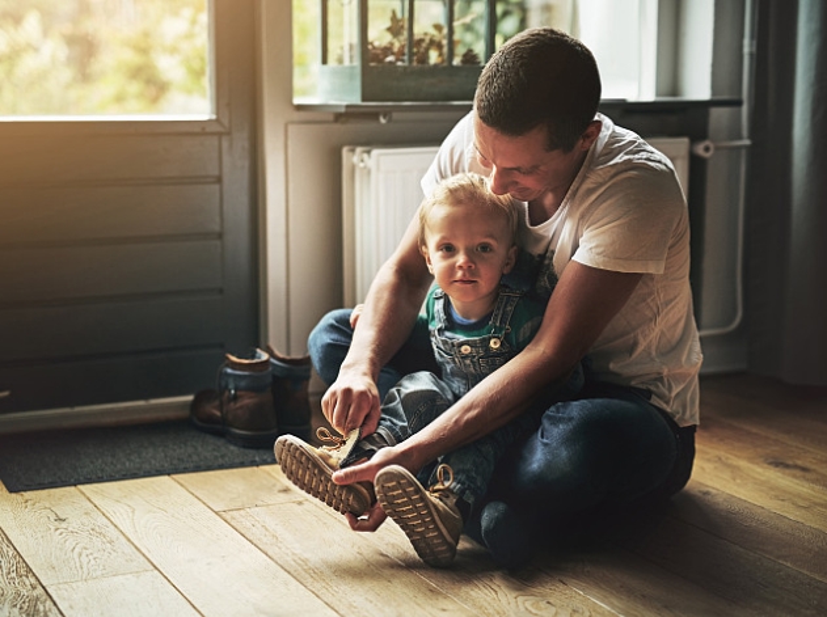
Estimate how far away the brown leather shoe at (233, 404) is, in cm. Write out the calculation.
Opposite edges: (256, 348), (256, 448)
True size across the view ≈ 21.8 cm
Size in the image = 448 − 348 = 100 px
Focal length ≈ 1190 px
Distance from the camera = focal length × true size ÷ size in the image = 1190 × 21.8 ÷ 100 = 259.4 cm
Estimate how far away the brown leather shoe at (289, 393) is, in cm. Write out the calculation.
Opposite edges: (269, 345), (308, 440)
True size across the view ≈ 22.8 cm
Size in the image = √((308 − 269)² + (440 − 345)²) = 103 px
Distance from the camera = focal length × true size ÷ size in the image = 1190 × 22.8 ÷ 103 = 263.4 cm
